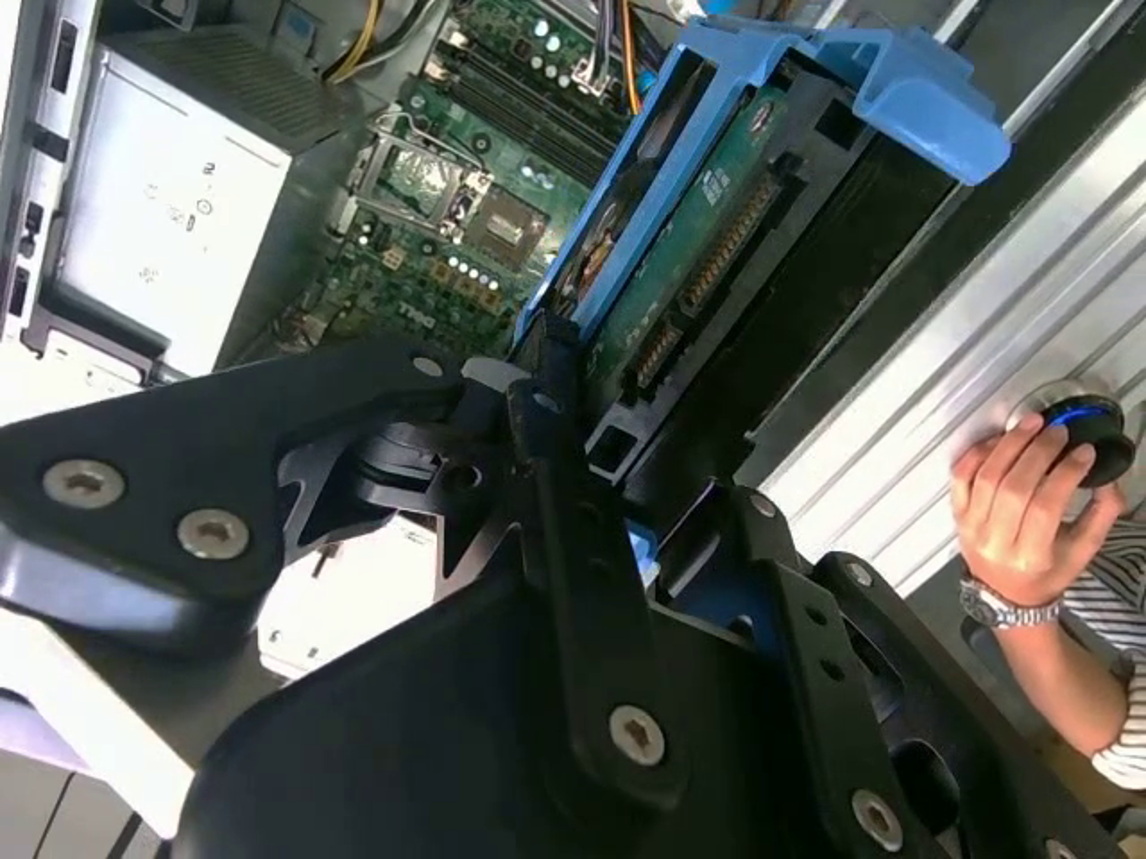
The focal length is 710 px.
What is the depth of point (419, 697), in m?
0.068
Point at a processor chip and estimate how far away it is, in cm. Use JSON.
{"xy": [507, 228], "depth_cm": 44.5}
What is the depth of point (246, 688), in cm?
6.8
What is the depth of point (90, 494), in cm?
6.7
